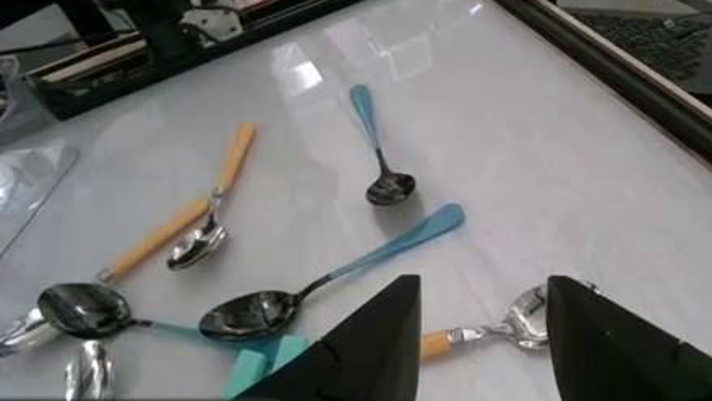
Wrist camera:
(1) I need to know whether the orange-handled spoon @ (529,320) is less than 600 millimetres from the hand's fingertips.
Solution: yes
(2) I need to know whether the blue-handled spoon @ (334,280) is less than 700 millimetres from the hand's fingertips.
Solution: yes
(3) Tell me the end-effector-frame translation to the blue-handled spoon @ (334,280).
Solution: left 85 millimetres; down 131 millimetres; forward 251 millimetres
